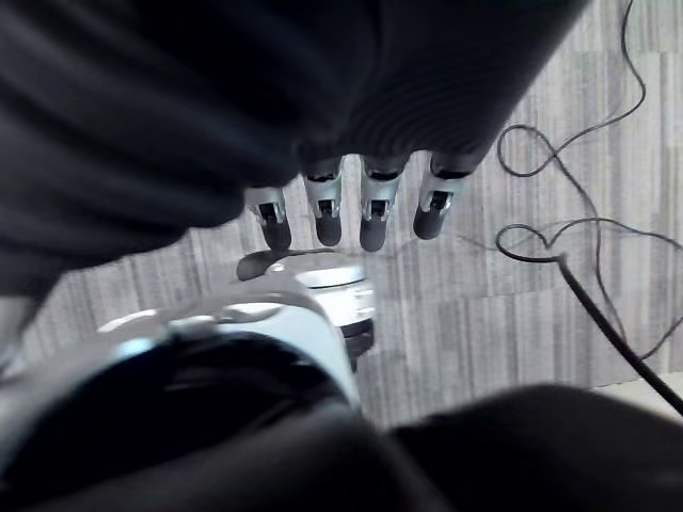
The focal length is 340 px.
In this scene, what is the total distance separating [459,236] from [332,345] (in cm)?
46.6

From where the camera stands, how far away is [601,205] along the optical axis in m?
0.627

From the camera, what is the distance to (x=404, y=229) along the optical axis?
0.605 meters

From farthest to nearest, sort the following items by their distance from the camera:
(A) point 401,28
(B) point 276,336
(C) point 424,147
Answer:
(B) point 276,336, (C) point 424,147, (A) point 401,28

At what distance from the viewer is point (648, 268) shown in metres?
0.654

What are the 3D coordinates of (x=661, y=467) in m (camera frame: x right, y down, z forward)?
(0.086, 0.050, 0.084)

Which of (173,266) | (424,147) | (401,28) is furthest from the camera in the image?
(173,266)

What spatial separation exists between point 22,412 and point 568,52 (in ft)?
2.745

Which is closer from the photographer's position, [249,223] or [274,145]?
[274,145]

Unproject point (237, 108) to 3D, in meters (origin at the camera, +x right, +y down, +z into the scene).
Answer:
(-0.014, -0.026, 0.054)

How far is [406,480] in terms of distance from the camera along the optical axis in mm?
69

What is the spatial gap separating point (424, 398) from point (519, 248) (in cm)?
33.5

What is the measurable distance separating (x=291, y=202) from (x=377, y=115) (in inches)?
20.03

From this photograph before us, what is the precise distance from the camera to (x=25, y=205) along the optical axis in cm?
6.2

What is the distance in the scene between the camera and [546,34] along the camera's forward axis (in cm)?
6.2

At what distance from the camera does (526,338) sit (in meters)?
0.652

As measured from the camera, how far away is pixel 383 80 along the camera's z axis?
6.6 cm

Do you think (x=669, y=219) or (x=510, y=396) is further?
(x=669, y=219)

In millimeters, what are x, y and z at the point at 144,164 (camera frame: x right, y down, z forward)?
(-30, -18, 56)

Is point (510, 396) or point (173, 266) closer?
point (510, 396)

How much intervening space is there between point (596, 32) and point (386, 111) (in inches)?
31.42

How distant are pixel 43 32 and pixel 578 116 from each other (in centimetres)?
78.8

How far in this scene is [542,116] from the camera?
1.964ft
